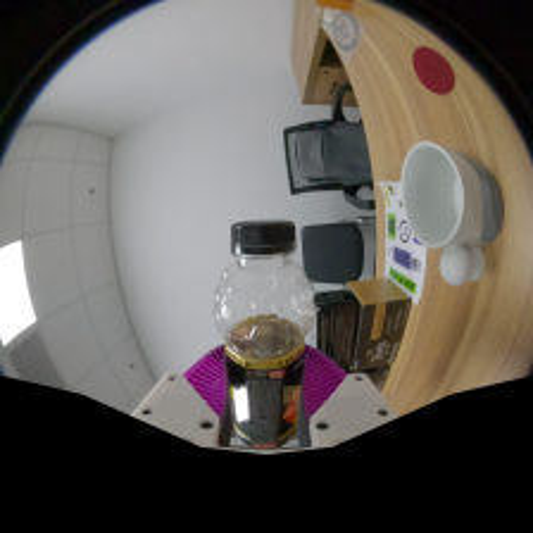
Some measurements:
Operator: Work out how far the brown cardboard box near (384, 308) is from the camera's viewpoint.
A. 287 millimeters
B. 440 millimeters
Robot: A. 287 millimeters
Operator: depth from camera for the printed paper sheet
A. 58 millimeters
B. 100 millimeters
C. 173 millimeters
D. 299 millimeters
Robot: D. 299 millimeters
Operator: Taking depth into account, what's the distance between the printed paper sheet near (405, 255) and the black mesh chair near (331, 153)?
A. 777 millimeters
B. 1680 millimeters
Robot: A. 777 millimeters
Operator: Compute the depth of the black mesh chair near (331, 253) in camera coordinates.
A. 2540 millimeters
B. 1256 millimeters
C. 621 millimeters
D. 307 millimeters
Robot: B. 1256 millimeters
